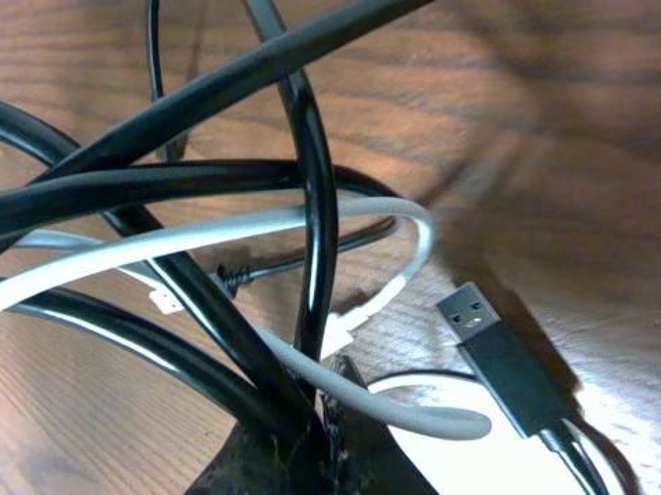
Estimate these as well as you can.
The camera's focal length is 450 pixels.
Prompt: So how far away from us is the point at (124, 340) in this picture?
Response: Depth: 0.076 m.

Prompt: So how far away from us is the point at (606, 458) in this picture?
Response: Depth: 0.115 m.

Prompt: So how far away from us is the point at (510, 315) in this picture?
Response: Depth: 0.124 m.

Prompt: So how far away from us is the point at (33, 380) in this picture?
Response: Depth: 0.284 m.

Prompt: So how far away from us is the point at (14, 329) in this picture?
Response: Depth: 0.295 m.

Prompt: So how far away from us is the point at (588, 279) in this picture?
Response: Depth: 0.114 m.

